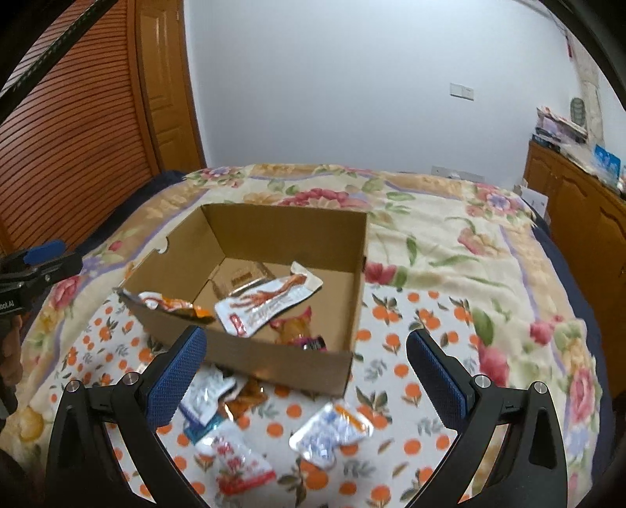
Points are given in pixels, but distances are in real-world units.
Euclidean distance the spot at <315, 189> to the spot at <367, 428> ... 719 mm
the spot at <348, 191> vs the spot at <340, 144> closest ... the spot at <348, 191>
the spot at <315, 189> depth ... 793 mm
farther from camera (the spot at <367, 428> vs the spot at <312, 74>) ... the spot at <312, 74>
